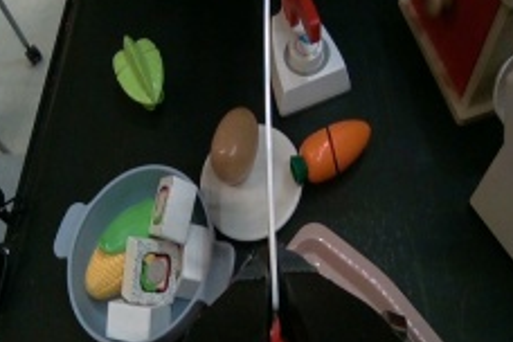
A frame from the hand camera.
[request] Actual length of the carrot, please.
(A) 4.7 centimeters
(B) 7.9 centimeters
(C) 1.6 centimeters
(D) 2.8 centimeters
[reply] (B)
[request] What is the distance between the carrot at (334, 149) and the pink board at (367, 271), measured point to point?
(A) 8.7 centimeters
(B) 4.1 centimeters
(C) 18.6 centimeters
(D) 1.9 centimeters
[reply] (A)
[request] distance from camera to the plate?
(A) 33.6 centimeters
(B) 55.8 centimeters
(C) 92.7 centimeters
[reply] (A)
